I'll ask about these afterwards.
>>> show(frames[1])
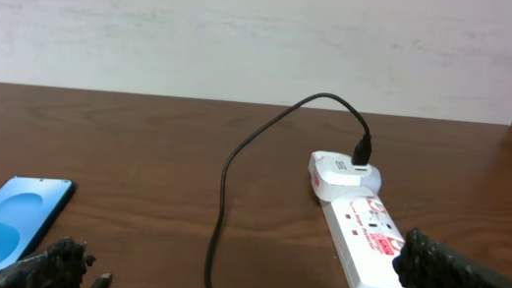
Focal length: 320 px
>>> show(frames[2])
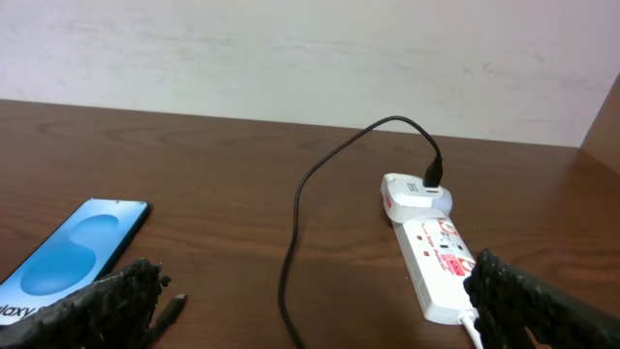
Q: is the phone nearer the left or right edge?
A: left
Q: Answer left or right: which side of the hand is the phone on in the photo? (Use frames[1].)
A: left
